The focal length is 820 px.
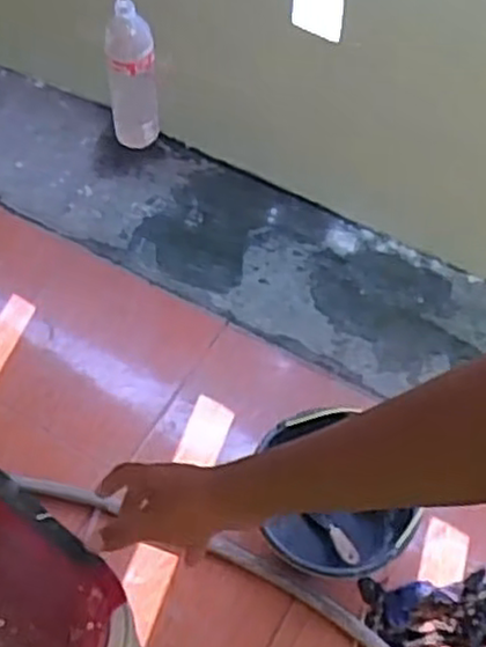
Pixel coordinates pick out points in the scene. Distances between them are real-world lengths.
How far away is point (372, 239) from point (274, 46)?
507 mm

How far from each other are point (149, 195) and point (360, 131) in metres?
0.511

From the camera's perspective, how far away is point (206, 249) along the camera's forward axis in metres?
1.854

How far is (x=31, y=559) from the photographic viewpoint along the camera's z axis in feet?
2.194

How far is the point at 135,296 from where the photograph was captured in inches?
70.96

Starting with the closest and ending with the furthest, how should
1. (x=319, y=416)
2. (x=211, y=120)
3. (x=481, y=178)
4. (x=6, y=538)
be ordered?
(x=6, y=538)
(x=319, y=416)
(x=481, y=178)
(x=211, y=120)

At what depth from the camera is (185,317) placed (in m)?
1.783

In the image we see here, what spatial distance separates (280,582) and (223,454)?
0.959 feet

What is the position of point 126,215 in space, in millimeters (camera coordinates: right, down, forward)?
(-263, -244, 1849)

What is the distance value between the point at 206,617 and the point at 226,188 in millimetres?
948

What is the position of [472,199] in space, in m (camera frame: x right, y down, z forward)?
(0.472, -0.255, 1.690)

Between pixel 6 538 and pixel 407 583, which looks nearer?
pixel 6 538

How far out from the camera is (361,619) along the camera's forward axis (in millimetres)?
1406

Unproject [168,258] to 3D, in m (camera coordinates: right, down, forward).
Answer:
(-0.165, -0.144, 1.814)

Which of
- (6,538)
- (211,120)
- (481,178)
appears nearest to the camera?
(6,538)

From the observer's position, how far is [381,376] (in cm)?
166.5

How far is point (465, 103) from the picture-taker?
1.524 meters

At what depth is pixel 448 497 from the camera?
52.2 cm

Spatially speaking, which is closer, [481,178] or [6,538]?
[6,538]

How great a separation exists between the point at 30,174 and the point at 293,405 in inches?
31.25

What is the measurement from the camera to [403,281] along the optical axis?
180.4 centimetres

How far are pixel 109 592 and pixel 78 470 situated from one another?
36.56 inches

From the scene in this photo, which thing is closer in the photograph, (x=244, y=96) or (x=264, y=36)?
(x=264, y=36)
